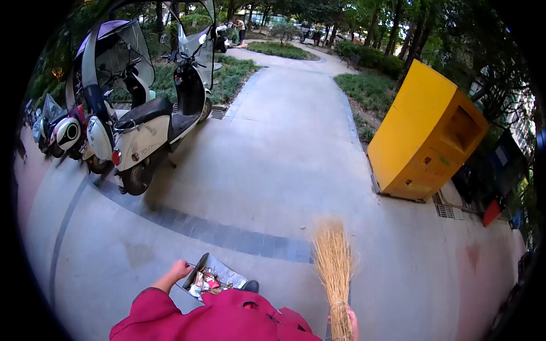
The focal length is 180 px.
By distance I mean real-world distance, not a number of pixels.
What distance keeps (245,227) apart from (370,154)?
179.6 centimetres

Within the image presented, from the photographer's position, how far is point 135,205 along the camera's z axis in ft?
3.909

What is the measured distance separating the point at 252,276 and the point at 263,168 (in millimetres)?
1048

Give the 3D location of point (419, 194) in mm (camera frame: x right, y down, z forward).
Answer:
(1770, 314, 1711)

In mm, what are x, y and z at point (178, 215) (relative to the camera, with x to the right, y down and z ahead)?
(-891, 393, 1286)

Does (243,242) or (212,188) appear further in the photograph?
(212,188)

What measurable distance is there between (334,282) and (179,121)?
199.7 centimetres

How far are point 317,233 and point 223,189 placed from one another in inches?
38.00

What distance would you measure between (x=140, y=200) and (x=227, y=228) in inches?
35.14

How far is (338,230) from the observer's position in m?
0.992

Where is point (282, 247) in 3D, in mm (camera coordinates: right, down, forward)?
(10, 612, 1302)

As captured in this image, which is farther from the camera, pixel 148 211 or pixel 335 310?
pixel 148 211

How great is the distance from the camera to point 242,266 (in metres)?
1.127

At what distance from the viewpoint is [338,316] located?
396mm

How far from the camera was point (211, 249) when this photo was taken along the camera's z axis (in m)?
1.179

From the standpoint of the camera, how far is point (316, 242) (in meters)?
0.872

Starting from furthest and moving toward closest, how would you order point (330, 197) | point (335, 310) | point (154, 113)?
1. point (330, 197)
2. point (154, 113)
3. point (335, 310)

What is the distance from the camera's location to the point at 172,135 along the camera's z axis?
135.4 cm

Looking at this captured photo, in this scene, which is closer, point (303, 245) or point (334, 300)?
point (334, 300)

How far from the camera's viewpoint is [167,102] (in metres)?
1.220

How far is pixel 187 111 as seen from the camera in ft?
5.568

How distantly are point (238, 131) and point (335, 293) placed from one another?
6.658 feet

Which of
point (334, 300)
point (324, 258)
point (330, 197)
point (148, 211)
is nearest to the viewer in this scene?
point (334, 300)
